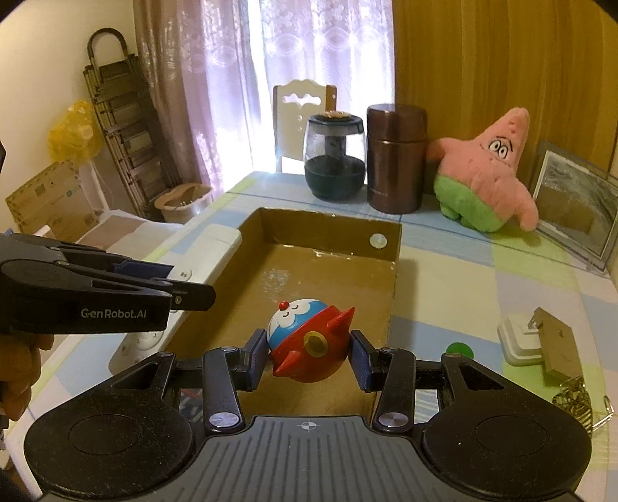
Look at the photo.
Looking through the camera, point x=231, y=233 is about 0.221m away.
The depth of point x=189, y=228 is 0.522m.
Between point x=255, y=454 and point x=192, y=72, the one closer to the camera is point x=255, y=454.
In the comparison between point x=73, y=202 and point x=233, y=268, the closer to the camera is point x=233, y=268.
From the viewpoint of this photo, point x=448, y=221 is 0.483m away.
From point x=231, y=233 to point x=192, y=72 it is 1.797m.
